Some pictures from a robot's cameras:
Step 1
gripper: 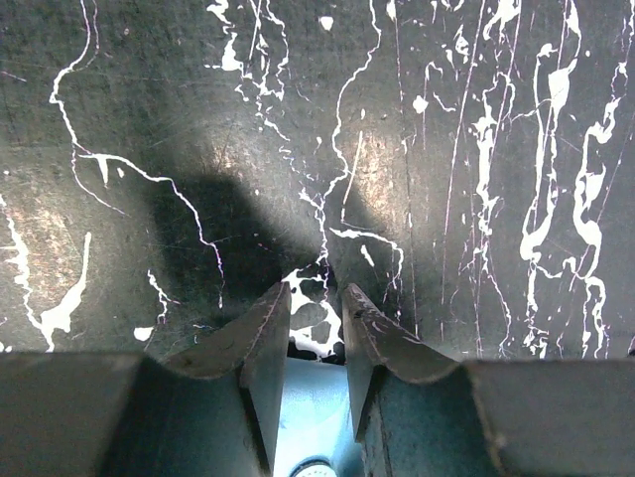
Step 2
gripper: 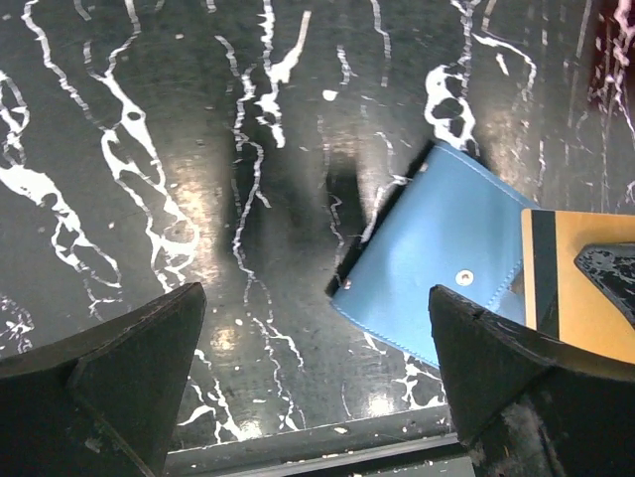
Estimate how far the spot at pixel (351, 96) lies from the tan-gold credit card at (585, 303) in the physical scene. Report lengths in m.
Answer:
0.145
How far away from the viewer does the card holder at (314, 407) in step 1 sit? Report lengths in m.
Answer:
0.157
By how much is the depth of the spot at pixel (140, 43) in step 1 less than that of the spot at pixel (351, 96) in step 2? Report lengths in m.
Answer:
0.081
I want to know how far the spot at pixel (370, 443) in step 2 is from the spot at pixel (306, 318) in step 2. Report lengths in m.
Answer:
0.119
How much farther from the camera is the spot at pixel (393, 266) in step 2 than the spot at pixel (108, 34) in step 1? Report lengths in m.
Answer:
0.093
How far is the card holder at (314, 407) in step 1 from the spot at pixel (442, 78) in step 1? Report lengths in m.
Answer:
0.144
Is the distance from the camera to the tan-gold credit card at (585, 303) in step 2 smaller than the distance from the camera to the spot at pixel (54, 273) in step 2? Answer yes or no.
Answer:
Yes.
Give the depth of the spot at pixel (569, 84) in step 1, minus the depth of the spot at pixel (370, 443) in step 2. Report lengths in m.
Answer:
-0.089
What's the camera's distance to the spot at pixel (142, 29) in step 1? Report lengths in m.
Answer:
0.113
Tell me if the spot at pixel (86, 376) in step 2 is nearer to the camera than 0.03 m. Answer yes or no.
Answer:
No.
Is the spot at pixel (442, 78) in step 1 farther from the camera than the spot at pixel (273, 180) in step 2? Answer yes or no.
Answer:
No.
